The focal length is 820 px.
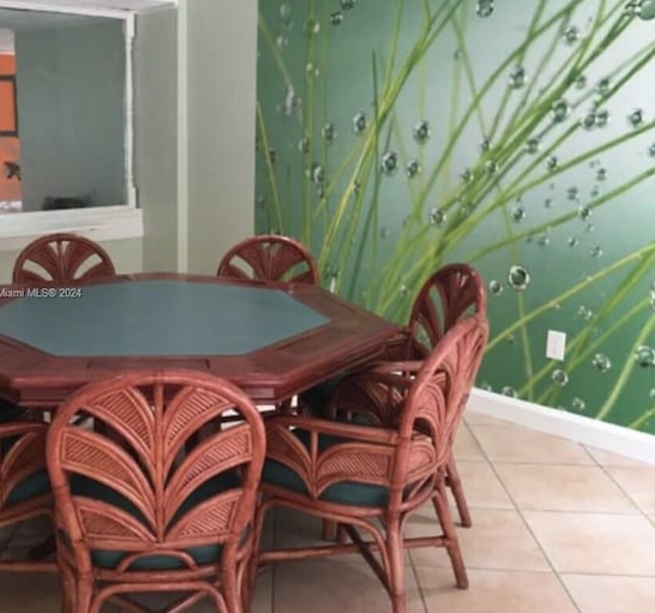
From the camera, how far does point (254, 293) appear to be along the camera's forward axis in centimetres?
308

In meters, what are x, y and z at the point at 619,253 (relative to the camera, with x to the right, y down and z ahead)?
(1.19, -0.22, 3.35)

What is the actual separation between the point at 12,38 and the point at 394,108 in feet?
8.01

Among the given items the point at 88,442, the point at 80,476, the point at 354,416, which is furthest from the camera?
the point at 354,416

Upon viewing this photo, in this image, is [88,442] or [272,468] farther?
[272,468]

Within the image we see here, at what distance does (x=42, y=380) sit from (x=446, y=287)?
57.1 inches

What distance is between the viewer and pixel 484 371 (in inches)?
155

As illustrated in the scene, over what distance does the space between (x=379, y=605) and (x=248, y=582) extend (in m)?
0.40

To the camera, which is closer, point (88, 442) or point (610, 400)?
point (88, 442)

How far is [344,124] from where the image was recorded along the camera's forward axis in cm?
431

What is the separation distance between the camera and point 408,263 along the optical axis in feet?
13.5

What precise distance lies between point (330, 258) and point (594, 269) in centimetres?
153

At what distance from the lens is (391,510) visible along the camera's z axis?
2123 millimetres

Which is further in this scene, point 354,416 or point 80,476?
point 354,416

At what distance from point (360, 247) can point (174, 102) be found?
1.65 m

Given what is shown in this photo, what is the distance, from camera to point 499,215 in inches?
147

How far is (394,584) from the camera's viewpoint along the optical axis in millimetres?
2142

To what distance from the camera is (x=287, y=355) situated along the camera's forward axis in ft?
7.35

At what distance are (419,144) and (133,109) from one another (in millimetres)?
2238

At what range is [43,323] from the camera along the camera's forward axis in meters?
2.52

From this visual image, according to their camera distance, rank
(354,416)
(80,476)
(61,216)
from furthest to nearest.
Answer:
1. (61,216)
2. (354,416)
3. (80,476)

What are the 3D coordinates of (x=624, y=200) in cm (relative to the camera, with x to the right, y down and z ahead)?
(119, -42, 331)

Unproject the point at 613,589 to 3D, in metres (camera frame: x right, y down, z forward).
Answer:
(0.87, 0.86, 2.53)
